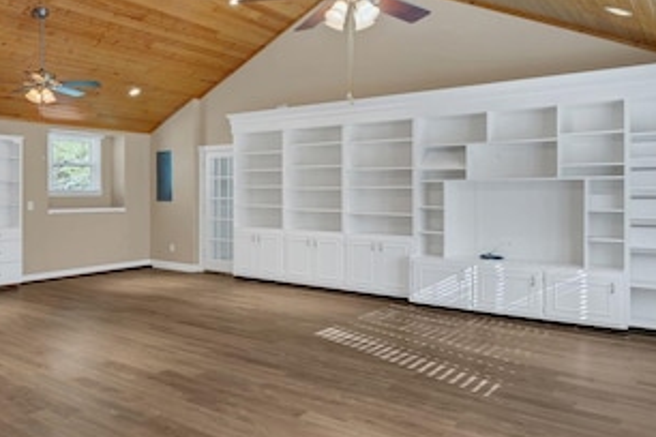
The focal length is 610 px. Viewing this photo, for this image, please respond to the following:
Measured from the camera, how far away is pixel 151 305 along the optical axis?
706 cm

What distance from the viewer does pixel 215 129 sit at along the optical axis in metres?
9.63

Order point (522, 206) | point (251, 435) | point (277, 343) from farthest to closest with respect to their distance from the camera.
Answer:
1. point (522, 206)
2. point (277, 343)
3. point (251, 435)

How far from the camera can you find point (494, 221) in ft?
23.6

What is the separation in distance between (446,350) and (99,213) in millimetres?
6200

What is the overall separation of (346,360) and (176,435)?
1949 millimetres

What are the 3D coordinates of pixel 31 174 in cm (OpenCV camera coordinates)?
(-435, -64, 833)

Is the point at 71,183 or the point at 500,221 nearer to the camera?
the point at 500,221

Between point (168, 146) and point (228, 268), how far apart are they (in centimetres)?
235

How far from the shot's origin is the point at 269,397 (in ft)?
13.5

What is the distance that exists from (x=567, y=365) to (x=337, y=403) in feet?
6.79

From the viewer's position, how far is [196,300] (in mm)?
7386

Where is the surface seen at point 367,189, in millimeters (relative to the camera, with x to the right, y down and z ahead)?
(442, -385, 8141)

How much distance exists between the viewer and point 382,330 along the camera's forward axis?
6125 mm

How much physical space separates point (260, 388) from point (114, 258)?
626cm

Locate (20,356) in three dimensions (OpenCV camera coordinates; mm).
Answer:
(-2535, 1143, 4729)

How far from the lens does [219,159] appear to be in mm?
9649

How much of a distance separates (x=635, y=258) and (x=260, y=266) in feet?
14.9

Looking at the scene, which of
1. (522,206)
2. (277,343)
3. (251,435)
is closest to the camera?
(251,435)

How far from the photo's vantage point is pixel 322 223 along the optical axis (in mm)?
8596

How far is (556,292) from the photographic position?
6.56 metres

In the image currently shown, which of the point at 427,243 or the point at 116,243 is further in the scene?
the point at 116,243

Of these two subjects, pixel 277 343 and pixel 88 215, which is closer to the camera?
pixel 277 343
